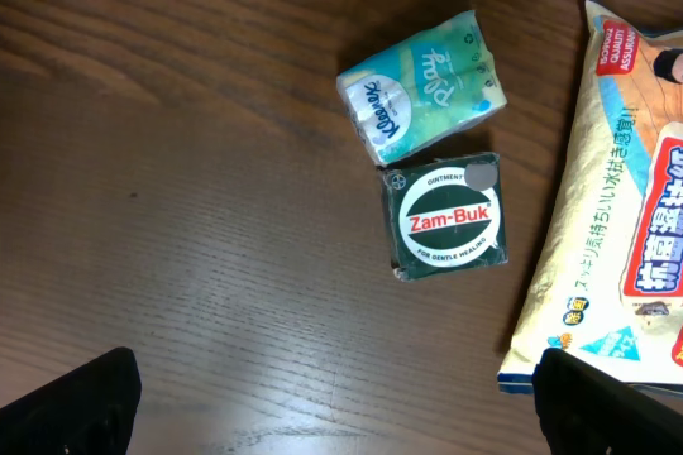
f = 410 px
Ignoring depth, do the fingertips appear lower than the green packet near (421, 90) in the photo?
Yes.
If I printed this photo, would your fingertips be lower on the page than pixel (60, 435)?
No.
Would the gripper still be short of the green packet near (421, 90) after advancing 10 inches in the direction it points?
no
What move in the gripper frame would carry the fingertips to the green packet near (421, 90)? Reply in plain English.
In the end effector's own frame, reaching the green packet near (421, 90) takes a move of 1.7 inches right, 1.7 inches up and 5.6 inches forward.
